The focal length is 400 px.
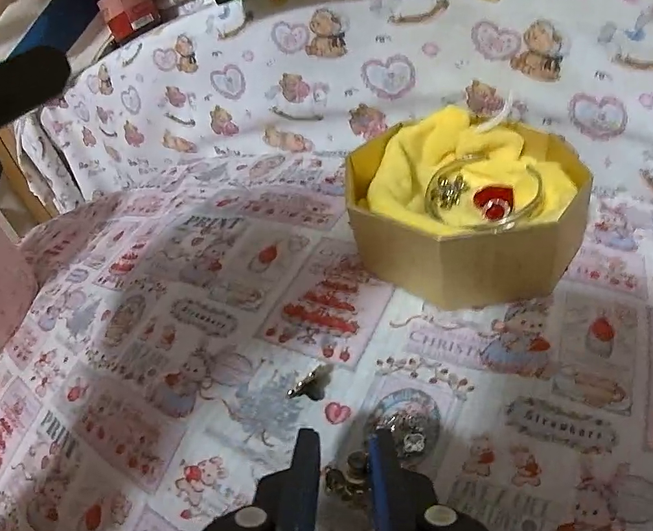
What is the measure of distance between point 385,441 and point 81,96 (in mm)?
494

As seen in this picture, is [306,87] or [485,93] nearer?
[485,93]

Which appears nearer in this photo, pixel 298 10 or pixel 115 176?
pixel 298 10

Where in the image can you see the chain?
(355, 478)

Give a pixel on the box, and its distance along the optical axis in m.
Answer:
[467,264], 0.150 m

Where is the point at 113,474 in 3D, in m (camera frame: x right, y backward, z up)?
(-0.099, -0.143, -0.089)

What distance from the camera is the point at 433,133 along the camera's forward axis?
0.22m

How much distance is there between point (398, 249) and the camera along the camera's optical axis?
16.5cm

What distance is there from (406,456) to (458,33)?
22.2 centimetres

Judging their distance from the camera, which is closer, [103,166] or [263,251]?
[263,251]

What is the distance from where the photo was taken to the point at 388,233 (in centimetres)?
16.4

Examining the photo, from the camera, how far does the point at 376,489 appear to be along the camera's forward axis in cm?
8.1

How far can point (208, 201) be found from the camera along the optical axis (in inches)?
11.45

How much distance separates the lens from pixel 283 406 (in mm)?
151

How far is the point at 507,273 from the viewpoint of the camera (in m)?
0.15

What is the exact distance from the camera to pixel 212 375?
0.559 ft

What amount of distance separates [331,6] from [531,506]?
277mm

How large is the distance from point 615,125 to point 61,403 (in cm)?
36.2

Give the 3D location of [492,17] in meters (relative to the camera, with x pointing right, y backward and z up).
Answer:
(0.088, -0.177, 0.144)
